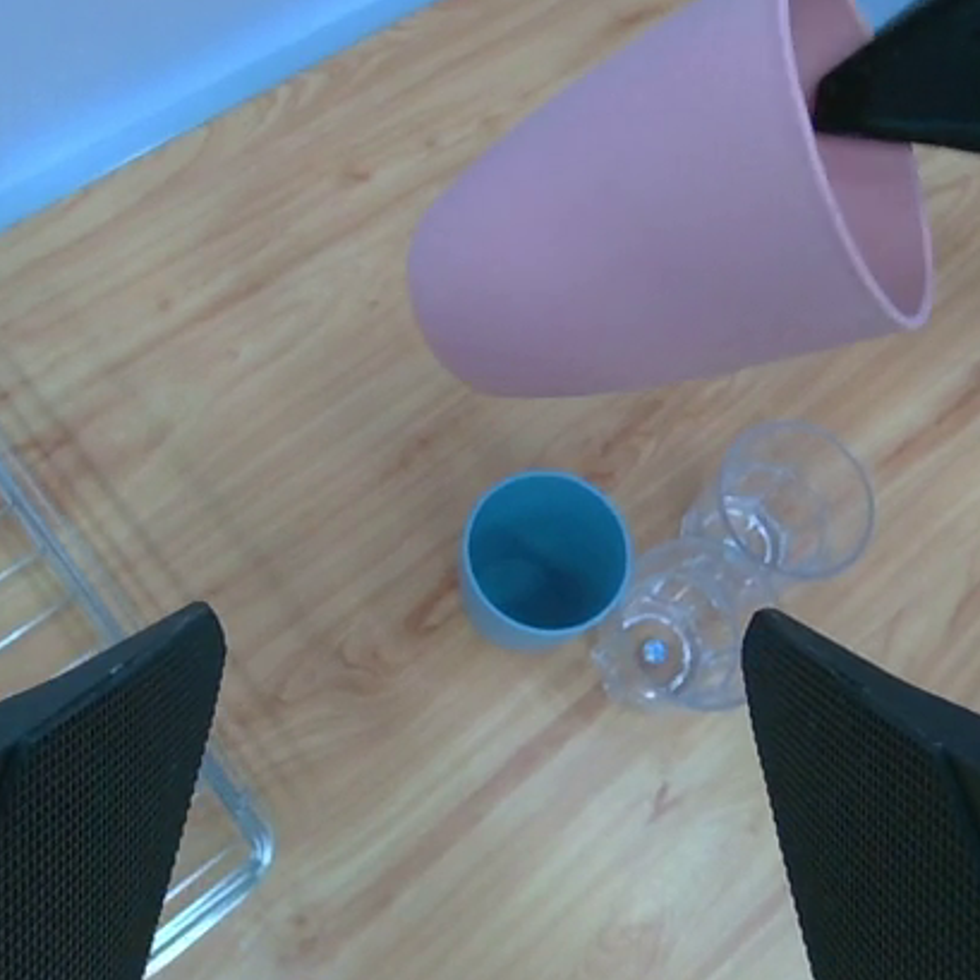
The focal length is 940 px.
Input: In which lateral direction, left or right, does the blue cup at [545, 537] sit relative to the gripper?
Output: Right.
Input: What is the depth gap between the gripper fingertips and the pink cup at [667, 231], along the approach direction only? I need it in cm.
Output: 7.1 centimetres.
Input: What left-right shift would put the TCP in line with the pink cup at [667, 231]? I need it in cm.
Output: Right 3.4 centimetres.
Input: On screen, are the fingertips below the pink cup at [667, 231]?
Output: Yes.
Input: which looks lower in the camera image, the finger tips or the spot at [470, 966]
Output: The spot at [470, 966].
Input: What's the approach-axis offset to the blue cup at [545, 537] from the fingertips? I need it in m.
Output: 0.222 metres.
